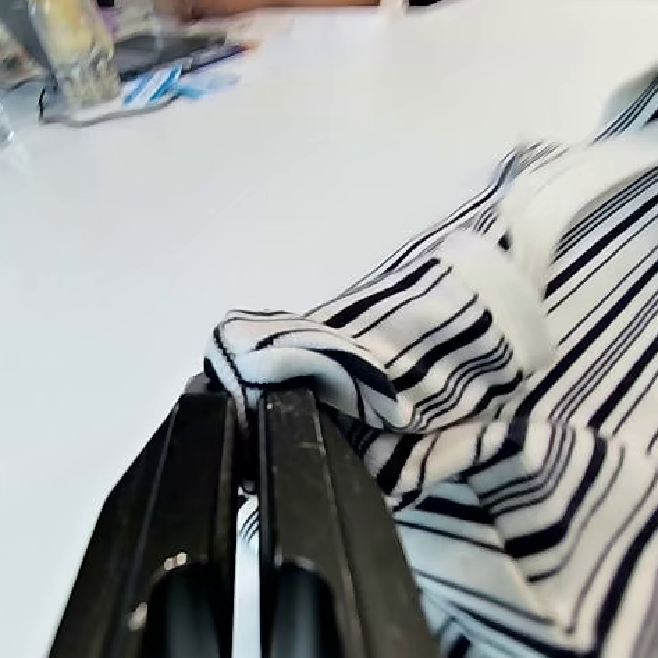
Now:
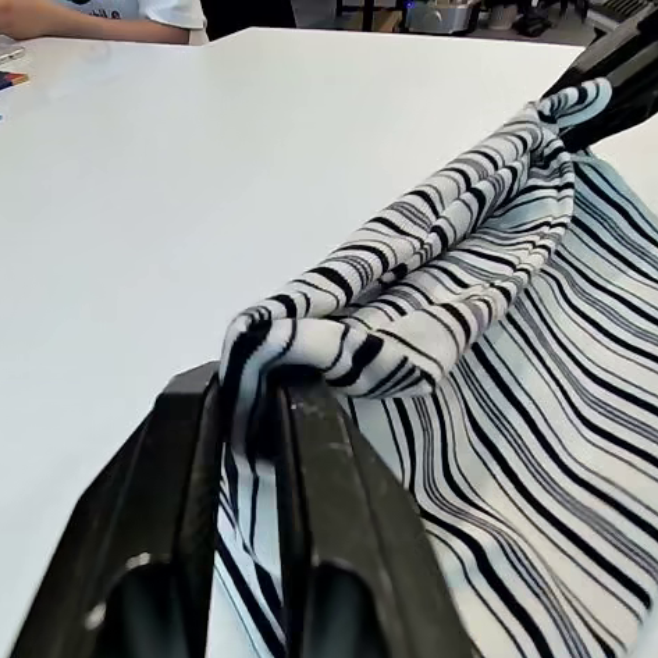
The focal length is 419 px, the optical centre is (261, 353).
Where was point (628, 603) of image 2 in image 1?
out of view
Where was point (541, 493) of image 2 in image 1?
out of view
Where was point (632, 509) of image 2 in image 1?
out of view
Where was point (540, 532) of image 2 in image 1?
out of view
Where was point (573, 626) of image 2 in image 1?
out of view
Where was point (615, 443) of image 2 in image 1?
out of view
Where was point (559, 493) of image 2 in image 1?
out of view
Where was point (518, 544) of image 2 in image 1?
out of view
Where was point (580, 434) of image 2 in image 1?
out of view
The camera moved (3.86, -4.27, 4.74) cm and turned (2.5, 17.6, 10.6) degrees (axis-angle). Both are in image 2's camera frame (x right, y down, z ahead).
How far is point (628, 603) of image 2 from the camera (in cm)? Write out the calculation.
In image 1: out of view, so can't triangulate
Estimated depth ≈ 12.7 cm
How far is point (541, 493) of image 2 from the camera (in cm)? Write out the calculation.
In image 1: out of view, so can't triangulate
Estimated depth ≈ 15.0 cm
